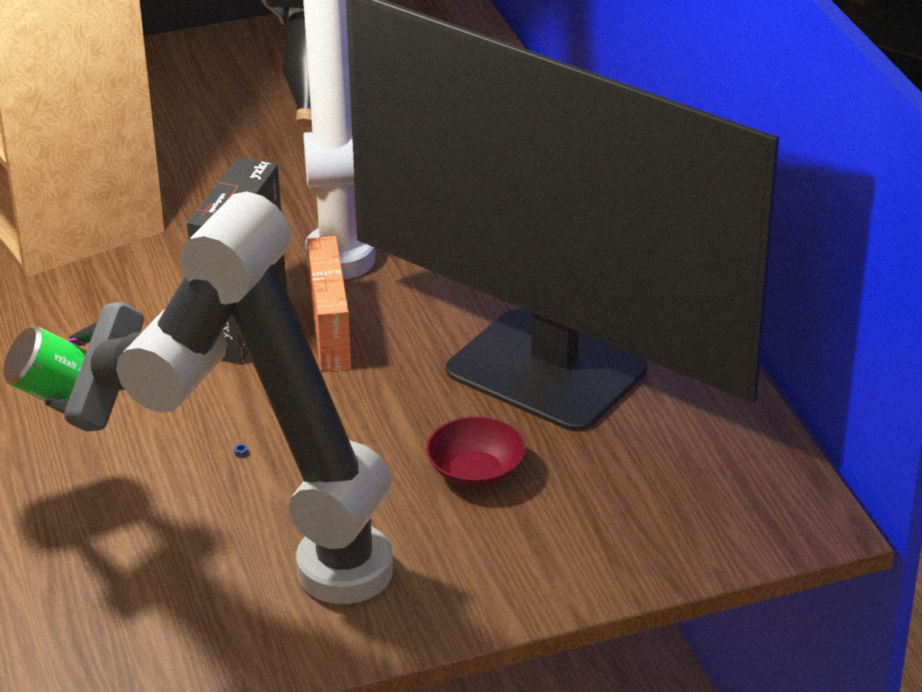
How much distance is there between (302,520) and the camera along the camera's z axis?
8.334 feet

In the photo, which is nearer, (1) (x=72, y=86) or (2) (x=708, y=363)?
(2) (x=708, y=363)

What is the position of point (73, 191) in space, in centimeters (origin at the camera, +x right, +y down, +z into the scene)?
(-52.1, -20.8, 307.0)

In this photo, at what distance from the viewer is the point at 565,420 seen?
2830mm

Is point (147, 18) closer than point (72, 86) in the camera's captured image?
No

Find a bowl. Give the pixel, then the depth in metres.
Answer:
[475,450], 2.794 metres

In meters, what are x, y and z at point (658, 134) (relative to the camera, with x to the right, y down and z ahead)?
(0.225, -0.240, 2.604)

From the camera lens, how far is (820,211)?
8.779 feet

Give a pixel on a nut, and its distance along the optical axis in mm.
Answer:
(240, 450), 2793 mm

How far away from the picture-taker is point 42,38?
2.921m

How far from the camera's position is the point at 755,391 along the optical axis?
8.935 ft

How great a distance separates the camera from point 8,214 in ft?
10.508

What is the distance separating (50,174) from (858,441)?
3.681 feet

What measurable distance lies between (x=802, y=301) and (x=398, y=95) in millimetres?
557

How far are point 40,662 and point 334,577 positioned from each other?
338 mm

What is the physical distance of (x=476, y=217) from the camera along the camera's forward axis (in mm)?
2852

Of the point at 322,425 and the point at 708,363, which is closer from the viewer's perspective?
the point at 322,425

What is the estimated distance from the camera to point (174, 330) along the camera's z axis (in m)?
2.412

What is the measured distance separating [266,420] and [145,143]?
0.476m
